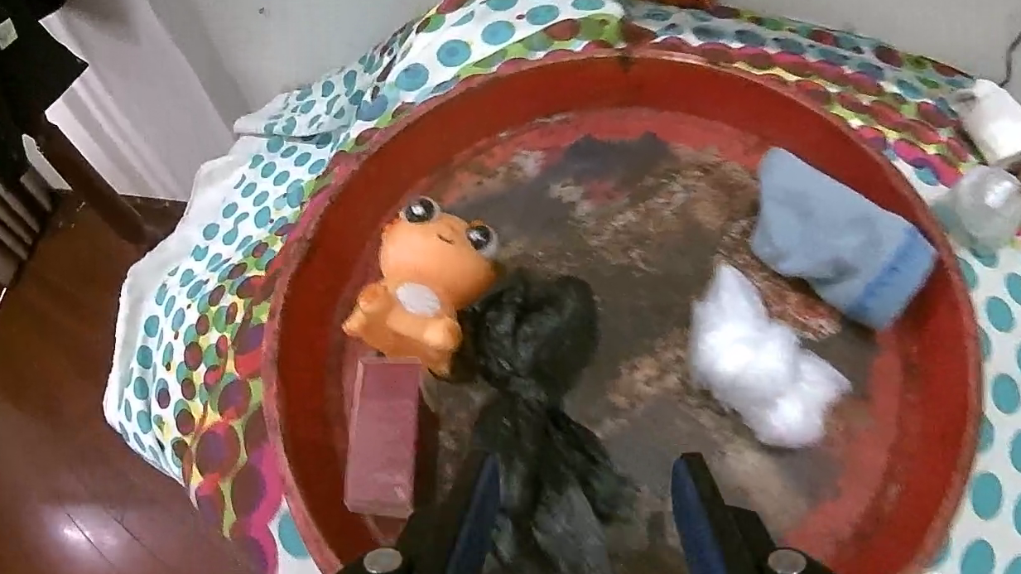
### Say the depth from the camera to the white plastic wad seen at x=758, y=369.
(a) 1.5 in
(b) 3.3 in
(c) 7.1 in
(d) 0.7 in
c

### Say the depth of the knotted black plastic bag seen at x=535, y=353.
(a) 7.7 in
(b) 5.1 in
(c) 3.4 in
a

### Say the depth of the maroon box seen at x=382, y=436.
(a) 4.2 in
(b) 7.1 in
b

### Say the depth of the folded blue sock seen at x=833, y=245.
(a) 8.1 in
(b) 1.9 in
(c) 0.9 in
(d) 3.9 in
a

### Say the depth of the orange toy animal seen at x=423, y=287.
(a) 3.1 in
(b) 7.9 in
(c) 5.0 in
b

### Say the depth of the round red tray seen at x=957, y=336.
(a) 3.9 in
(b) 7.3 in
b

